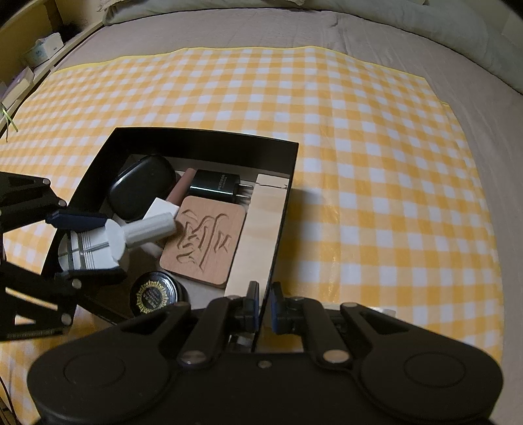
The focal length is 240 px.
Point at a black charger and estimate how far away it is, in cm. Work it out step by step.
Pixel: (215, 186)
Edge pixels: (218, 200), (223, 172)
Span in pixels = sqrt((223 - 218)^2 + (200 - 172)^2) = 28 px
True span ≈ 2.9 cm
Distance = focal length * true span / span in pixels = 240 * 2.9 / 28 = 24.9 cm
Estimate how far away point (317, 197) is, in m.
0.25
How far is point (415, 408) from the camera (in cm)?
3.2
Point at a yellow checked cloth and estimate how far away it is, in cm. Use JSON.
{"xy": [376, 163], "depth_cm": 27.0}
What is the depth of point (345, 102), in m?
0.31
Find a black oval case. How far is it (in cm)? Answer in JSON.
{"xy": [142, 191], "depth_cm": 22.3}
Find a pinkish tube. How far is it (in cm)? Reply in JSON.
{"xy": [181, 190], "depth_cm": 23.6}
